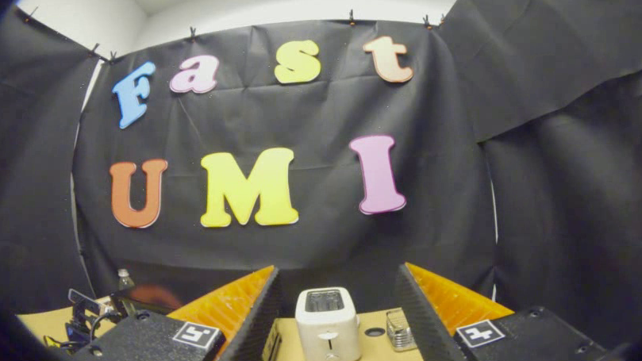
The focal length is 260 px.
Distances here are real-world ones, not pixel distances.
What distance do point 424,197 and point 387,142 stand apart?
0.903 feet

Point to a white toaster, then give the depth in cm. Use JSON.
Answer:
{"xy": [328, 325], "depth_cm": 42.7}

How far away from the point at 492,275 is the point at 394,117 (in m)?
0.847

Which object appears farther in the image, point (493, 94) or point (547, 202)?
point (493, 94)

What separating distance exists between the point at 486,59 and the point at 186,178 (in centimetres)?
129.0

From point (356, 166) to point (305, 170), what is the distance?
0.188m

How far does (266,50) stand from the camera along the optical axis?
1023 millimetres

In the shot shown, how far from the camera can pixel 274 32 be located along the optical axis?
103.6 cm

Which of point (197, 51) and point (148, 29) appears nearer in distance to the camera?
point (197, 51)

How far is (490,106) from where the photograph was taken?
2.568 feet

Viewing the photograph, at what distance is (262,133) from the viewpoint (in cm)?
95.2

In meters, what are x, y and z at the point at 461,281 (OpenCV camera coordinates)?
(0.543, 0.456, 0.821)

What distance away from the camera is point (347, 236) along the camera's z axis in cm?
86.8

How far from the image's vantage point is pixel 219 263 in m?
0.826

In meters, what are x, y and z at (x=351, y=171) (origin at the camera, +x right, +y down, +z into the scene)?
(0.111, -0.035, 0.913)

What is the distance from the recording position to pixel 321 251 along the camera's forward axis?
2.824ft

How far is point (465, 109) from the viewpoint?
0.927m
